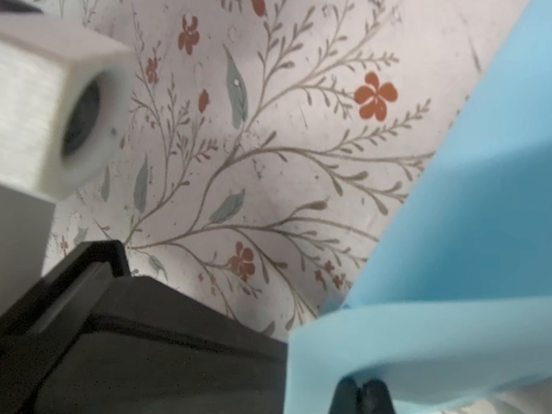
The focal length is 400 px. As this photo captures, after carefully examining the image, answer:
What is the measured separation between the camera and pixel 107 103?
10.6cm

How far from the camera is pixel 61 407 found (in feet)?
0.336

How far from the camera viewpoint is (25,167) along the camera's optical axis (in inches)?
3.44

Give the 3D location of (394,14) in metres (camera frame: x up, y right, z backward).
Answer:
(0.051, 0.033, -0.105)

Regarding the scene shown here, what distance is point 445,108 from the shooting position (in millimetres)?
97

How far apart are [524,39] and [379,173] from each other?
0.052 metres

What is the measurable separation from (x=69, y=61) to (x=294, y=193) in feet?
0.261

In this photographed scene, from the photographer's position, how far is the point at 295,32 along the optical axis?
0.441ft

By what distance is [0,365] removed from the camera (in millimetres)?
114

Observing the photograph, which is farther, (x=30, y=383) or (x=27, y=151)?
(x=30, y=383)

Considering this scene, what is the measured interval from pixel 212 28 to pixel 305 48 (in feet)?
0.181

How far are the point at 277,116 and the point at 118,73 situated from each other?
5.8cm

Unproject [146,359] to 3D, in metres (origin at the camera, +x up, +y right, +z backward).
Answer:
(-0.036, -0.031, -0.114)

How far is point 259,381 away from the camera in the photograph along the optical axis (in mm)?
114

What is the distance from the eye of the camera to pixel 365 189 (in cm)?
12.0

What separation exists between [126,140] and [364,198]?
0.164m

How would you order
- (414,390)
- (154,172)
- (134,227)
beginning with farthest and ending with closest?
1. (134,227)
2. (154,172)
3. (414,390)

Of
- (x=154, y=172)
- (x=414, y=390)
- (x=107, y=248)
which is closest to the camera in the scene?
(x=414, y=390)

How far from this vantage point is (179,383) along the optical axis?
11.0 cm

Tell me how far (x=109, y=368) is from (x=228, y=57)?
10.9 cm

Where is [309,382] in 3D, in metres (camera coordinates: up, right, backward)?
(-0.045, 0.010, -0.112)

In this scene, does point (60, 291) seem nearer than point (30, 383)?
No
